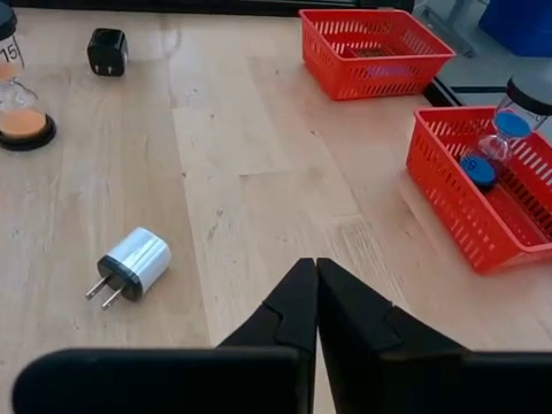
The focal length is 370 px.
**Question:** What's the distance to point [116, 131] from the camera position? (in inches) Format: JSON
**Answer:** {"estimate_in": 13.1}

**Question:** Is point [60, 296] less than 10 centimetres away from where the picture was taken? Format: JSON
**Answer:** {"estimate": false}

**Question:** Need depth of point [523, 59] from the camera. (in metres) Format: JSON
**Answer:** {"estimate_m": 2.477}

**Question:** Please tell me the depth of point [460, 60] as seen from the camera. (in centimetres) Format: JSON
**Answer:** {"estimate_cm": 234.2}

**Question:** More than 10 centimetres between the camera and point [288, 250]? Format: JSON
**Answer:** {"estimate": true}

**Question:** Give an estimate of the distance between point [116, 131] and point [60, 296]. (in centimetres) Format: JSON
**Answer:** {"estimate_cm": 16.1}

